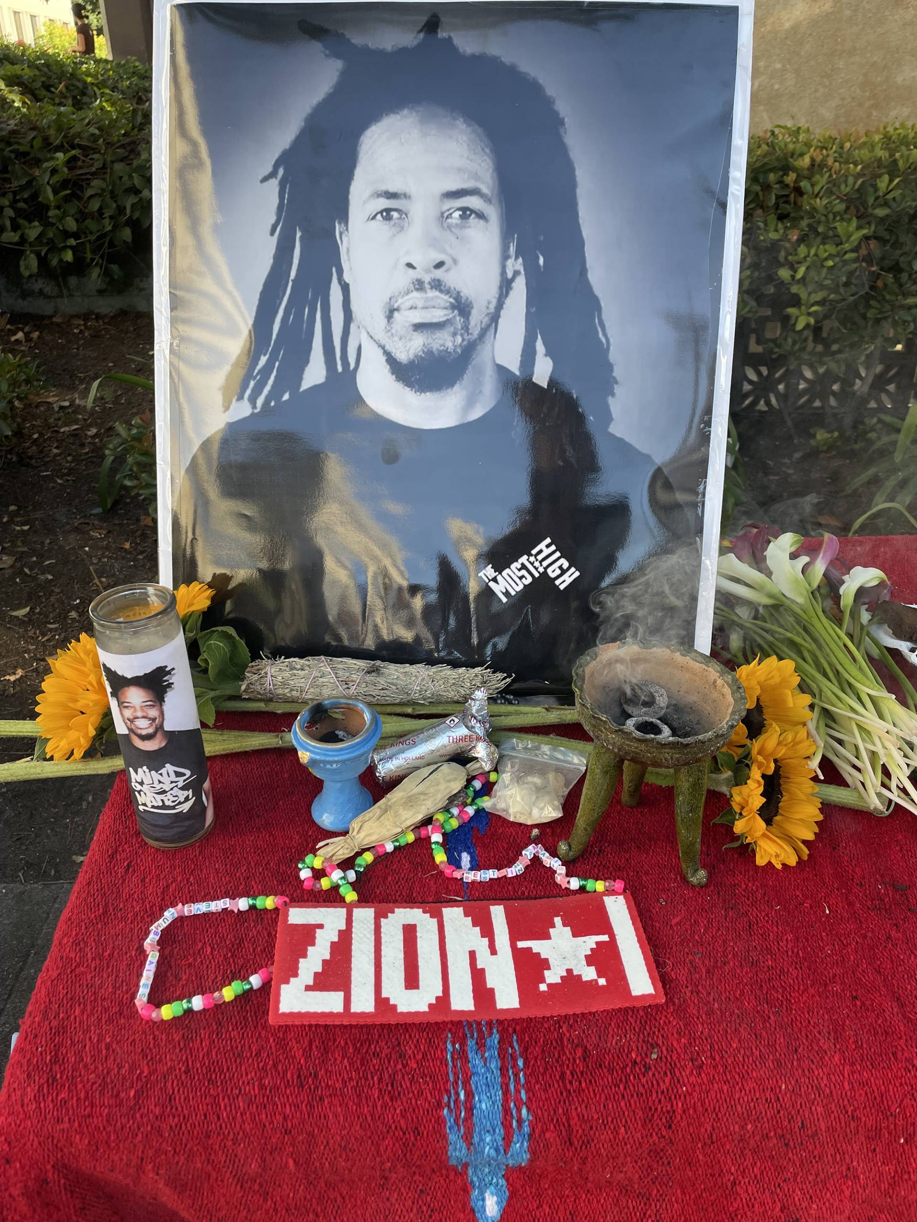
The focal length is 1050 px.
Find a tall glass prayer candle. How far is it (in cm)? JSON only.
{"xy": [155, 712], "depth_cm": 75.9}
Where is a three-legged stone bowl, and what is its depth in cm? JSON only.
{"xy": [638, 751], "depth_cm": 71.3}
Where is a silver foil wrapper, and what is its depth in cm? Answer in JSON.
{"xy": [442, 743], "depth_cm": 87.5}
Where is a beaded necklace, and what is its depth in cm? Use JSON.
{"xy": [351, 893], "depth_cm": 77.8}
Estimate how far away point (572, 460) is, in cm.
91.7
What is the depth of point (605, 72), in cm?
86.3
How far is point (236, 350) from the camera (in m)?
0.910
